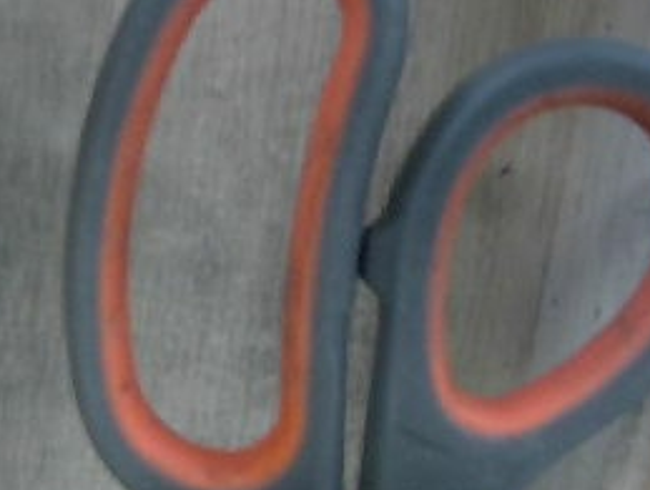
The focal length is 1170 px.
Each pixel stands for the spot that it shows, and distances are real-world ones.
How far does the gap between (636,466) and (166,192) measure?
9.0 centimetres

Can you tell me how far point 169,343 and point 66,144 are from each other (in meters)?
0.040

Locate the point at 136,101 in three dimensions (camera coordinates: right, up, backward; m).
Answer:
(-0.023, 0.018, -0.141)

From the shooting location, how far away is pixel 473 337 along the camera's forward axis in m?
0.219

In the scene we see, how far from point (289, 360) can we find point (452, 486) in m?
0.025

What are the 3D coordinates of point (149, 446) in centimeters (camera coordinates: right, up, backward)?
(-2.1, -2.4, -14.0)

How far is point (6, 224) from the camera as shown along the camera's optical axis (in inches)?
7.82

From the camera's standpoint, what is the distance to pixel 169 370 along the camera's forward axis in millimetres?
208

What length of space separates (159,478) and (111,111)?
4.5 centimetres

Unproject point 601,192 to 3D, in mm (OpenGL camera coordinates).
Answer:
(49, 9, -211)

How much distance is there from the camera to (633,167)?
207 mm

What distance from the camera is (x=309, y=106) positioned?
8.13 inches

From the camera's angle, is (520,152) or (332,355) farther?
(520,152)

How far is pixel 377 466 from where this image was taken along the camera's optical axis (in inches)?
5.67

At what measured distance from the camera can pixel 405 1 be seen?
0.141 metres

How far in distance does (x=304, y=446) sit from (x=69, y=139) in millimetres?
83

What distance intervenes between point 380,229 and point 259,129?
2.73 inches

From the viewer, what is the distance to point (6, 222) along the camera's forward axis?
19.9 cm

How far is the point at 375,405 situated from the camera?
14.3 centimetres
